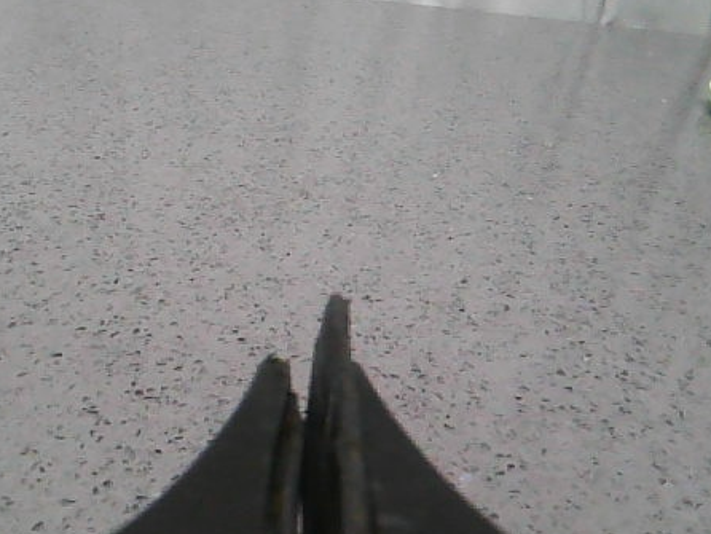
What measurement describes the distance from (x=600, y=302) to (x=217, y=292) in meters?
0.139

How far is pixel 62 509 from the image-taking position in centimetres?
18.1

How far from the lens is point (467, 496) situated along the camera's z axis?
201 mm

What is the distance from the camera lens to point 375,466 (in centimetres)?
8.6

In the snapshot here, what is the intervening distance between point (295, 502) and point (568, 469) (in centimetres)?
13.4

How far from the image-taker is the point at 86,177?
329 mm

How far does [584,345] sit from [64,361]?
165 millimetres

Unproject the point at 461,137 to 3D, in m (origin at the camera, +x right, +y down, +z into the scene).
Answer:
(0.057, -0.070, 0.426)

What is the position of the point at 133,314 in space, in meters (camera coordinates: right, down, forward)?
(-0.071, 0.015, 0.248)

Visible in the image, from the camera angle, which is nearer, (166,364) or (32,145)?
(166,364)

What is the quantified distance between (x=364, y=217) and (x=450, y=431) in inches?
5.05

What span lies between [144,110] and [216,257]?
15.6 centimetres

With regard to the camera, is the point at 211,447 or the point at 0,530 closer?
the point at 211,447

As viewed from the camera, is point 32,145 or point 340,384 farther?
point 32,145

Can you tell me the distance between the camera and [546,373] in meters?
0.249

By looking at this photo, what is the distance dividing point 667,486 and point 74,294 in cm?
18.5

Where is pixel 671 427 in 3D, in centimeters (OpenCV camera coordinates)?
(9.1, 4.6, 23.5)

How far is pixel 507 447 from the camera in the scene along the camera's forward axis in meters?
0.218

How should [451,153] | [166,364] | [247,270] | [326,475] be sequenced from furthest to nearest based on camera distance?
[451,153] > [247,270] > [166,364] > [326,475]

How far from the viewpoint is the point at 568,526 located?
0.197 m

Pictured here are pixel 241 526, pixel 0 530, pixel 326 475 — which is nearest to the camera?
pixel 241 526

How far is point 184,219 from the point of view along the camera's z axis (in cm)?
30.8

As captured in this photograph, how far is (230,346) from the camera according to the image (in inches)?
9.49
